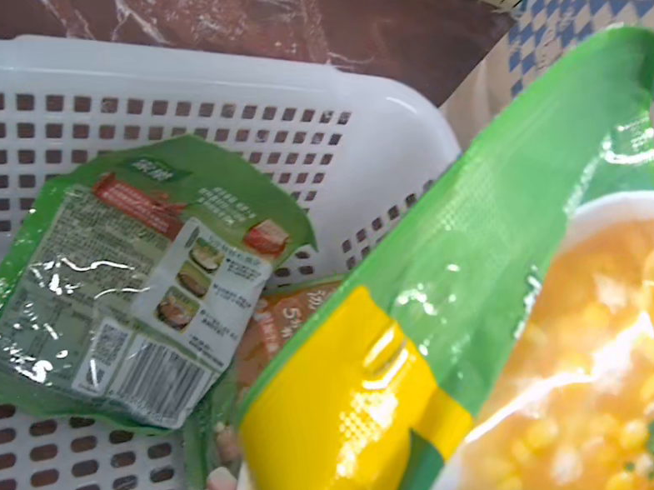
| the green packet @ (106, 323) depth estimate | 25 cm. |
| width of the green packet @ (106, 323) | 11 cm. |
